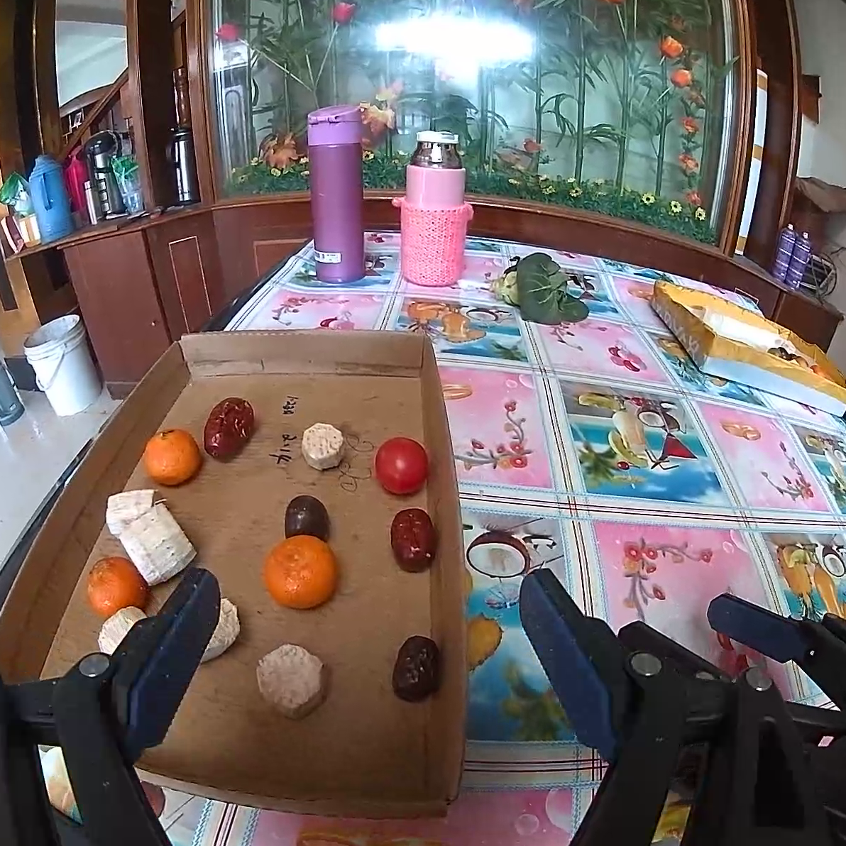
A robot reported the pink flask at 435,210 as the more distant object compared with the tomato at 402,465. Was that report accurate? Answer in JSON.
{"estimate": "yes"}
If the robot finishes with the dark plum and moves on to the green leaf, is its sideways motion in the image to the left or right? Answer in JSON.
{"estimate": "right"}
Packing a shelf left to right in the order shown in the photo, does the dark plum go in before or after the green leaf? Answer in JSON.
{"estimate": "before"}
